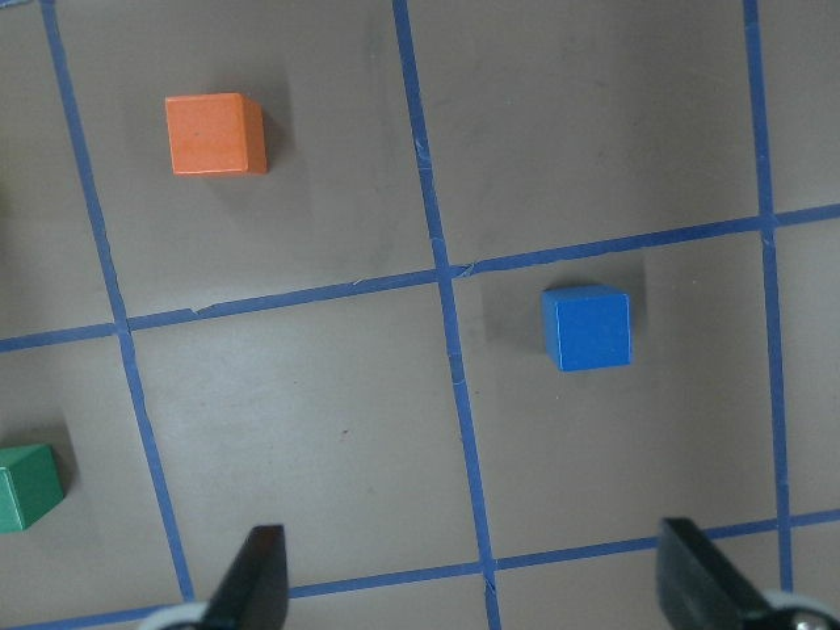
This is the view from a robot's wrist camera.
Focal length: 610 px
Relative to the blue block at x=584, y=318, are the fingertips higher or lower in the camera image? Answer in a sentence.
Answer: The fingertips are lower in the camera image.
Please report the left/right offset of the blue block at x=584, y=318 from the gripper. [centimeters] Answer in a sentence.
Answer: The arm's lateral step to align the jaws with the blue block at x=584, y=318 is 9.4 cm to the right.
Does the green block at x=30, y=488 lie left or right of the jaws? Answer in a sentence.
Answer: To line up with the green block at x=30, y=488, the gripper must shift left.
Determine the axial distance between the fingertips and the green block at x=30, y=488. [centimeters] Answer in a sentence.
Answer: Projected onto the approach axis, the distance from the fingertips to the green block at x=30, y=488 comes to 27.9 cm.
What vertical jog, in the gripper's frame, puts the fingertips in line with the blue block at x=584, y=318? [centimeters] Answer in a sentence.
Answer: In the gripper frame, the vertical correction needed to align with the blue block at x=584, y=318 is 2.8 cm up.
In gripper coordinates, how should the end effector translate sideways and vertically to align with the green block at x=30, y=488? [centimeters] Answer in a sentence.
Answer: The sideways and vertical offset from the gripper's axis to the green block at x=30, y=488 is 30.3 cm to the left and 10.3 cm down.
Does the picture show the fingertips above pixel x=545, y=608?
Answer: Yes.
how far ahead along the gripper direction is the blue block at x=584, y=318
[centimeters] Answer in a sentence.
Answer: For the fingertips to be even with the blue block at x=584, y=318, the arm must advance 24.9 cm.
